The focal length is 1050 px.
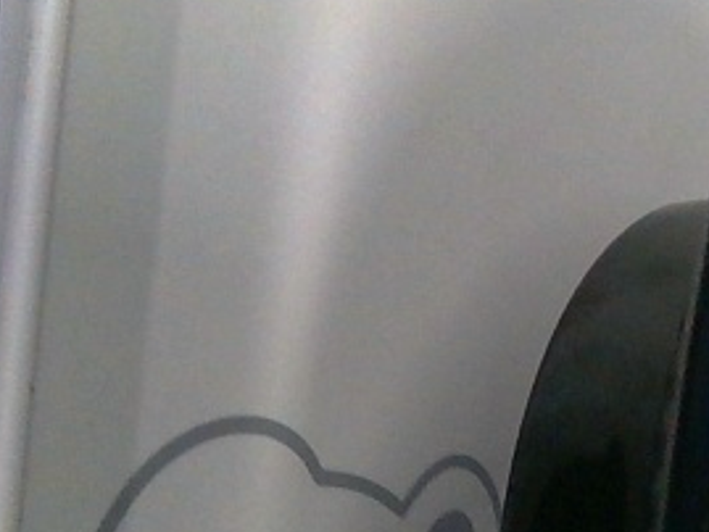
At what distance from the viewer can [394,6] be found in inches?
5.89

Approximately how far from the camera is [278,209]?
13.3 cm

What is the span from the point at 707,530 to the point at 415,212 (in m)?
0.090

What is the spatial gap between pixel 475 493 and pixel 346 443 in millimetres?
31

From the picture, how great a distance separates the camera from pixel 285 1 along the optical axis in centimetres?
13.5

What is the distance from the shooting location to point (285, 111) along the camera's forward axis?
0.134m

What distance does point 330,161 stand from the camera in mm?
140

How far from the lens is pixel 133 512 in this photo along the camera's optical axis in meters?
0.114

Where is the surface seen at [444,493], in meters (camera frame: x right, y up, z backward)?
(0.013, -0.034, -0.154)

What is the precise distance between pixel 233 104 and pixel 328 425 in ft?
0.135

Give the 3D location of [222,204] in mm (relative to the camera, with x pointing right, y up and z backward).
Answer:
(-15, 7, -126)

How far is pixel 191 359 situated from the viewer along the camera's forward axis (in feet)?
0.399

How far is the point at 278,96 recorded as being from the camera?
13.4 cm

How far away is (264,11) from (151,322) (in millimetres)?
41

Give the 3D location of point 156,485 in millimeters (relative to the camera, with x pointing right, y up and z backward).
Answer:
(-21, -24, -117)

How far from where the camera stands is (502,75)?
0.165 metres
